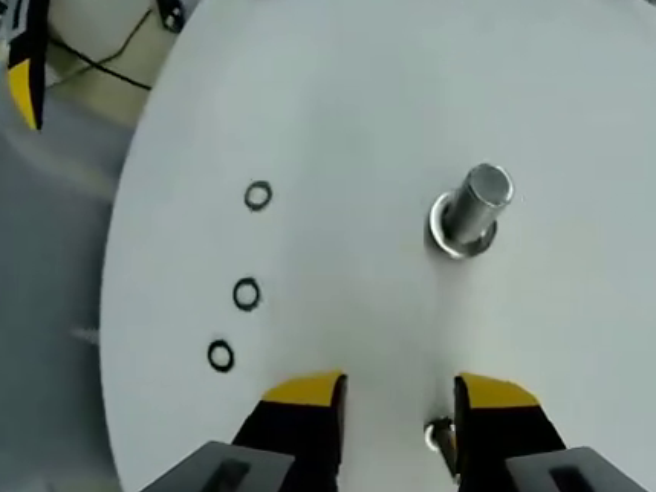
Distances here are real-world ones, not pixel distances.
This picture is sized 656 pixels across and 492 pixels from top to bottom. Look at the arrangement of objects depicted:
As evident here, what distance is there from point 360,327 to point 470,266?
0.223ft

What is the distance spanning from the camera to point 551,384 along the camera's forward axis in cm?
13.8

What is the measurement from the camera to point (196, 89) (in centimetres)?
23.3

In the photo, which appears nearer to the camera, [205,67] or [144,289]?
[144,289]

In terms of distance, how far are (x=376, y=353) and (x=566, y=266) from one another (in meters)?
0.121

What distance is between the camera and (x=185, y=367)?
0.178 metres

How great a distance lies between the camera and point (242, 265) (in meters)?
0.186

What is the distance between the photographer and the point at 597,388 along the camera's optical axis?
0.129m

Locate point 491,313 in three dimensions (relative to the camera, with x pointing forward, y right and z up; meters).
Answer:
(0.155, 0.086, -0.037)

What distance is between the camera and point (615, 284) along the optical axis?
0.141 metres

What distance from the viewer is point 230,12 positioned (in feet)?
0.846

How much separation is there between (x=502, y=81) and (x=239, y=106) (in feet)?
0.634

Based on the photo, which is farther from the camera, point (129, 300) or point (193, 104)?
point (193, 104)

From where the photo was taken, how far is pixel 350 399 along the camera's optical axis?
0.158 metres

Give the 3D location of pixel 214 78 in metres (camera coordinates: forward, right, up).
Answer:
(0.231, -0.099, 0.135)

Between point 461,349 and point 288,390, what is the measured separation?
10.0cm

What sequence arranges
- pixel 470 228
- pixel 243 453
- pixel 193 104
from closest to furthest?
pixel 243 453 → pixel 470 228 → pixel 193 104

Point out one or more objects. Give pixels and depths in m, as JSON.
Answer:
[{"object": "washers", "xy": [246, 294], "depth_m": 0.182}, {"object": "small bolt", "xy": [436, 437], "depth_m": 0.140}, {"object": "large bolt", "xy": [471, 208], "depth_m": 0.114}]
